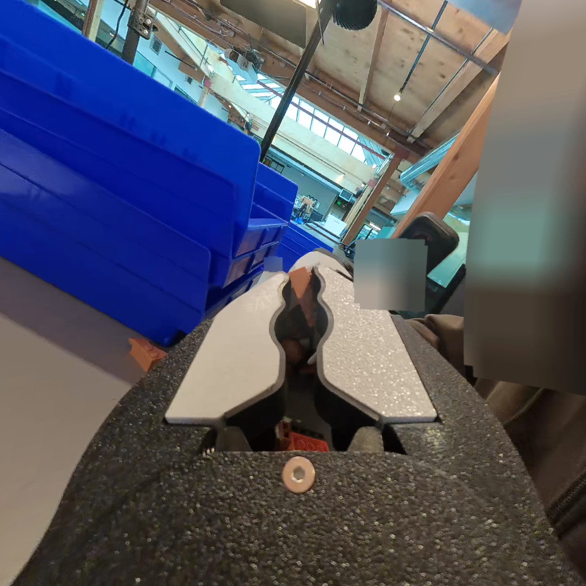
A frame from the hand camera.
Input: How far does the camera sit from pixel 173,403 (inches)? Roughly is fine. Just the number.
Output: 3
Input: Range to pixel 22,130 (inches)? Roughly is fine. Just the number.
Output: 8
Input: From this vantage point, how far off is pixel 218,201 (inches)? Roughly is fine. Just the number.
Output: 7
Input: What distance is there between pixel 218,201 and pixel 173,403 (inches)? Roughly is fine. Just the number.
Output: 6
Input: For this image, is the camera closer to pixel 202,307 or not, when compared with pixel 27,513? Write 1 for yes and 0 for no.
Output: 0
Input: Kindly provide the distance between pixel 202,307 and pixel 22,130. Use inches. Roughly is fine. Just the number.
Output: 7
